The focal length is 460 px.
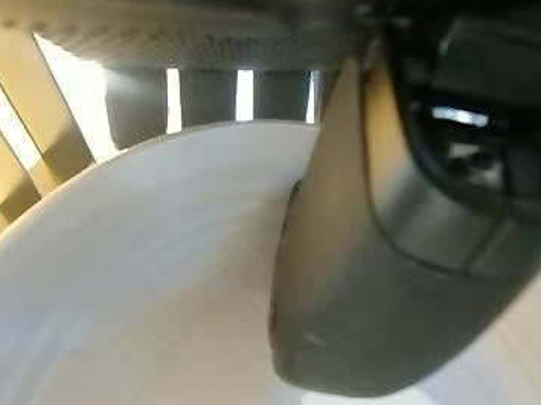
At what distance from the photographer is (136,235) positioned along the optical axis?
7.8 centimetres

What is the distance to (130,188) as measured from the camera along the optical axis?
0.254 feet

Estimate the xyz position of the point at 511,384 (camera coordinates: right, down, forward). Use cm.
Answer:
(5.7, 4.3, 11.1)

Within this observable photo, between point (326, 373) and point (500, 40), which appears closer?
point (500, 40)

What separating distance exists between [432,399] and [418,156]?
100 mm

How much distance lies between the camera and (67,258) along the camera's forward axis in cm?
7.1

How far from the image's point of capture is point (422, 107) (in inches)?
1.74

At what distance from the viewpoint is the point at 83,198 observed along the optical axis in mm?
73

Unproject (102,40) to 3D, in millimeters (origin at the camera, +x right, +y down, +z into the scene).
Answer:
(-23, -22, 64)

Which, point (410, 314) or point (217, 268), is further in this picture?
point (217, 268)

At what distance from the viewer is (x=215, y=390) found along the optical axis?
4.13 inches

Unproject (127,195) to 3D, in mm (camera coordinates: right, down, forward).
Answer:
(-24, -1, 77)

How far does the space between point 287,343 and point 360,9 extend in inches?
1.78

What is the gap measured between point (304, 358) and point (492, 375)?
7.3 cm

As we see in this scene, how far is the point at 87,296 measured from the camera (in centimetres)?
7.4

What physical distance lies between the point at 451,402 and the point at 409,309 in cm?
8.3

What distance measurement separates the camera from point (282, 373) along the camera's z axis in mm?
74

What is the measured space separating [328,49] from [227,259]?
4.7 centimetres

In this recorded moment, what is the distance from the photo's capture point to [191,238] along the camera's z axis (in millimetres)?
84

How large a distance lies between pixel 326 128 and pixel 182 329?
2.22 inches

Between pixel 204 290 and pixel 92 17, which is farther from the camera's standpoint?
pixel 204 290
